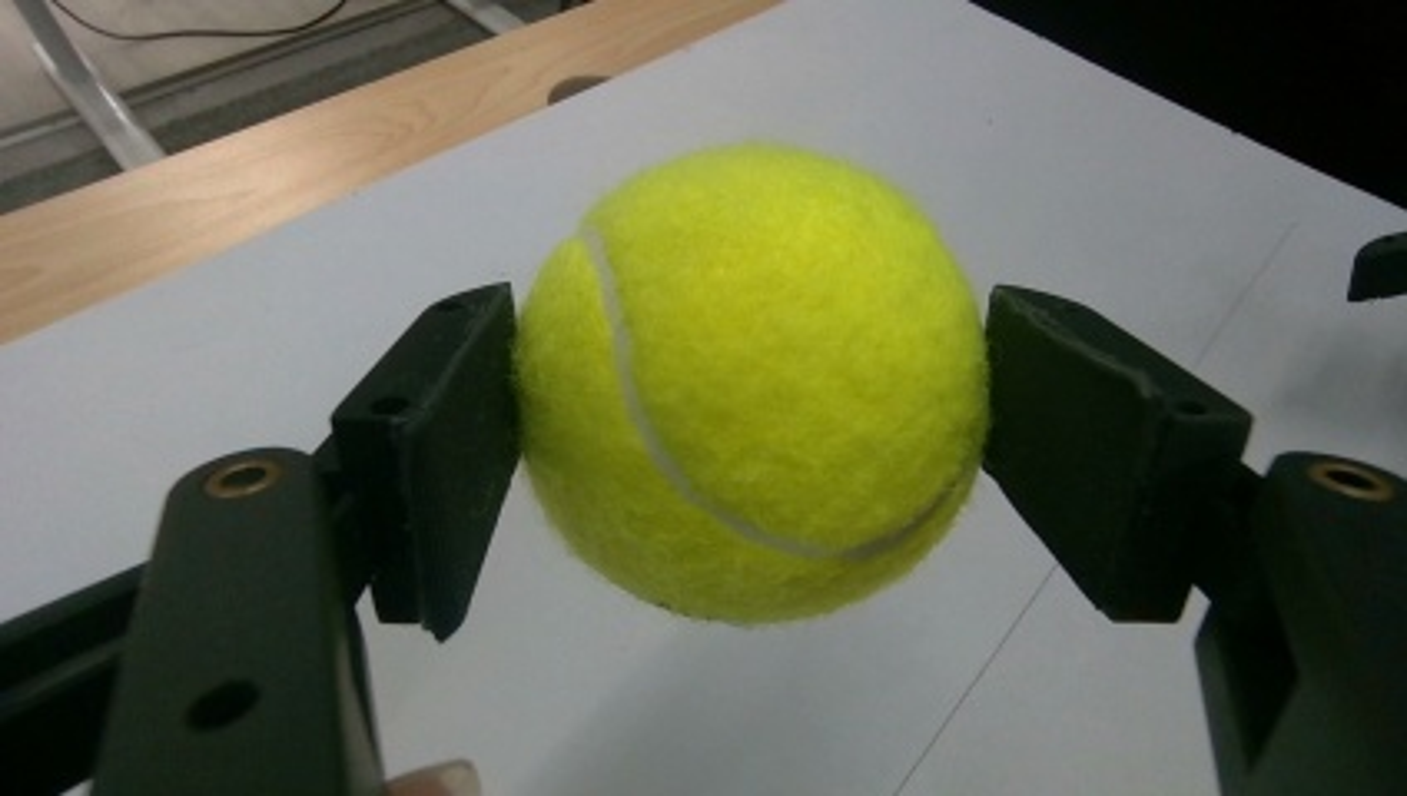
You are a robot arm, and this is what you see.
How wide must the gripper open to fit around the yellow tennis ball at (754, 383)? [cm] 6.7
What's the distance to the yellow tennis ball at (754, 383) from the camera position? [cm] 8.8
